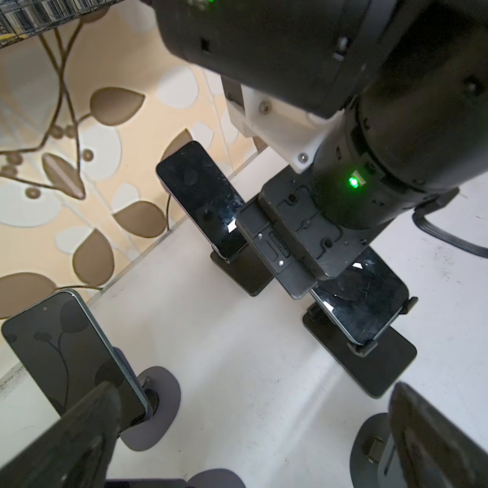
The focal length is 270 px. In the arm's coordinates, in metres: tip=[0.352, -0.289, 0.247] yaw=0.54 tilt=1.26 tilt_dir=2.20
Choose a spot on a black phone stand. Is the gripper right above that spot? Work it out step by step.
Black phone stand: pixel (385, 367)
Going straight down, the gripper lands at: (316, 481)
Gap right in the picture: about 0.089 m
Gap up in the picture: about 0.086 m
Picture right, in the arm's axes = (cos(yaw), sin(yaw)) = (cos(0.54), sin(0.54)) = (0.858, 0.514)
Picture up, in the arm's axes = (-sin(yaw), cos(yaw)) = (-0.514, 0.858)
Move = gap right * picture right + gap up * picture up = 0.089 * (0.858, 0.514) + 0.086 * (-0.514, 0.858) = (0.032, 0.120) m
Goal = tip + move = (0.352, -0.289) + (0.032, 0.120) = (0.384, -0.169) m
Distance to move = sqrt(0.032^2 + 0.120^2) = 0.124 m
Lined up (within 0.02 m)? 0.124 >= 0.02, so no
